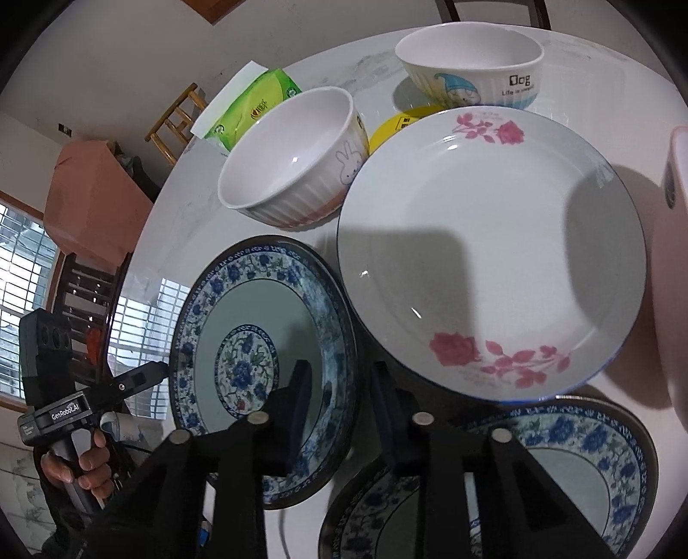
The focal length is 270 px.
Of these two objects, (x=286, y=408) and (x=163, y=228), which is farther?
(x=163, y=228)

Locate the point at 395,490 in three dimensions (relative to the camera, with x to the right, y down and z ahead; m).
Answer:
(0.028, 0.096, 0.103)

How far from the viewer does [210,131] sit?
0.261 meters

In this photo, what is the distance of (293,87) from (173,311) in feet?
1.083

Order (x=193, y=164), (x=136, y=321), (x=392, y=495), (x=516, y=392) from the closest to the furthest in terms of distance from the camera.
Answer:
(x=516, y=392) → (x=392, y=495) → (x=136, y=321) → (x=193, y=164)

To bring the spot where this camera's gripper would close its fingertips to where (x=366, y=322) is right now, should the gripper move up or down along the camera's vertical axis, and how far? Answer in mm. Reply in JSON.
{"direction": "up", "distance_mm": 25}

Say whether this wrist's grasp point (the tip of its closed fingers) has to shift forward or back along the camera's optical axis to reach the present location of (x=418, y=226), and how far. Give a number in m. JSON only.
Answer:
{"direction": "forward", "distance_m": 0.022}

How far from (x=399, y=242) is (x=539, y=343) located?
0.315ft

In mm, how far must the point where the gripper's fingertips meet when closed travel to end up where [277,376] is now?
57

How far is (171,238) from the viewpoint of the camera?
34.3cm

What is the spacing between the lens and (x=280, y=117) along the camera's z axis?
0.177 metres

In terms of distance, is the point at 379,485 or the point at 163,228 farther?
the point at 163,228

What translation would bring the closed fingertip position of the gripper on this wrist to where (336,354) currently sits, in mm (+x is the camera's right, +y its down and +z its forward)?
(-3, -6, 11)

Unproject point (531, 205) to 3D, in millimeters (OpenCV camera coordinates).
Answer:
(114, -54, 119)

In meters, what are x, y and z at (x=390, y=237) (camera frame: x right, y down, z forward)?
(0.030, -0.035, 0.149)

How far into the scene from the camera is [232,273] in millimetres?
205

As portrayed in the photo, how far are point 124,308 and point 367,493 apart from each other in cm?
55.5

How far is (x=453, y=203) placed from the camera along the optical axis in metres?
0.143

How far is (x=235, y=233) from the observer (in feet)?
0.811

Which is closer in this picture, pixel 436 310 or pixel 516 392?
pixel 516 392

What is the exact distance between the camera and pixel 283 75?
0.246 m

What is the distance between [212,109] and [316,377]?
13.69 inches

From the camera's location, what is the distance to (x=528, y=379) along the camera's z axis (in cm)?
8.5

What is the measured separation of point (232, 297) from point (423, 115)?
224 millimetres

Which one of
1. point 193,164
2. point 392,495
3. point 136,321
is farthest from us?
point 193,164

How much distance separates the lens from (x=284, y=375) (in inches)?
6.39

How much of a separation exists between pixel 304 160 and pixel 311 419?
203 millimetres
